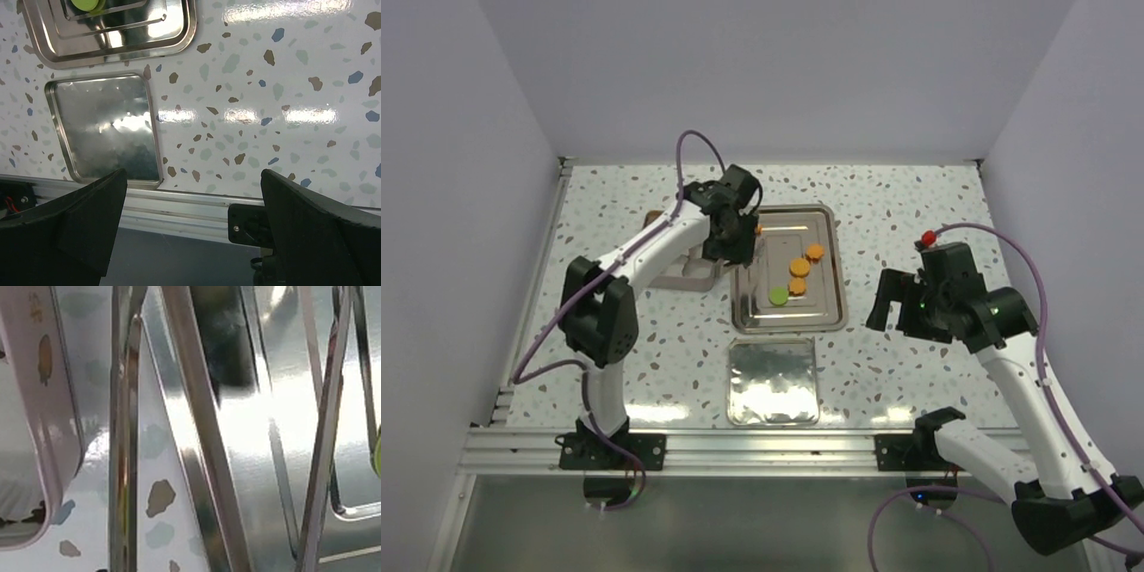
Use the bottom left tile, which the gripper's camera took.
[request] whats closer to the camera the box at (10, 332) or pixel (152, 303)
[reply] The box at (10, 332).
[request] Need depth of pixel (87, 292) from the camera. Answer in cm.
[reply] 22.6 centimeters.
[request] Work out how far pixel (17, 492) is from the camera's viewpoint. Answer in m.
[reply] 0.236 meters.
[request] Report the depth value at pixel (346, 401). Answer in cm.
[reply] 23.7 centimeters.
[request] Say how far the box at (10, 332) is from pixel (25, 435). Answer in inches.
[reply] 2.8 inches.
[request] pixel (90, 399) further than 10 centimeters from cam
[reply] Yep.
